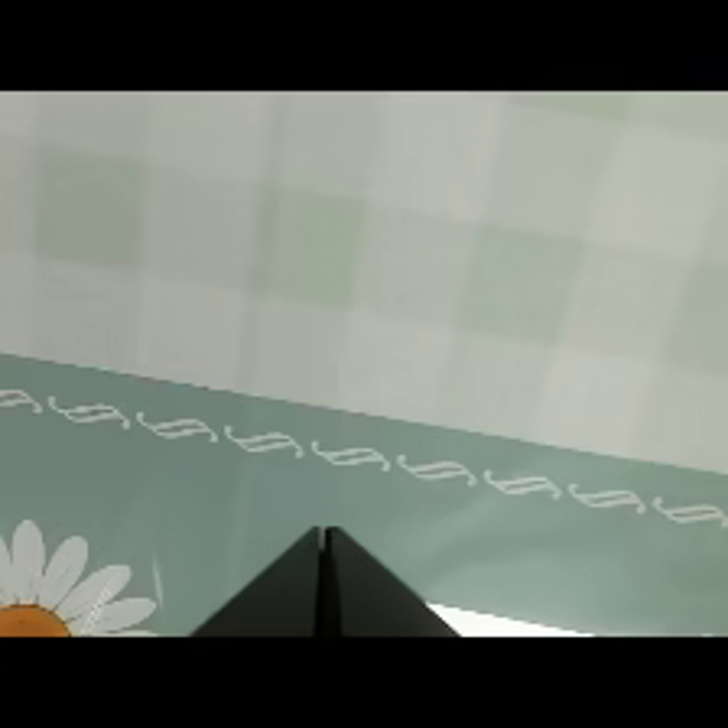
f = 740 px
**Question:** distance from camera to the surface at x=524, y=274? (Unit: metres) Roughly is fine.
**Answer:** Estimated at 0.29 metres.

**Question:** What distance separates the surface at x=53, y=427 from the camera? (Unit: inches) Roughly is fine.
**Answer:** The depth is 12 inches.

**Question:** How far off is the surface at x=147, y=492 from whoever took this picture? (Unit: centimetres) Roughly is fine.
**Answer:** 32 centimetres or so.

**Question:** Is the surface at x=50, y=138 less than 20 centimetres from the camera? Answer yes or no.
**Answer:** No

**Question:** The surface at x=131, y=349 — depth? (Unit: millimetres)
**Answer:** Roughly 298 millimetres.

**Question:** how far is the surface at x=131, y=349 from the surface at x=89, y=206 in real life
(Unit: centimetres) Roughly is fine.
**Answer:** It's about 6 centimetres.

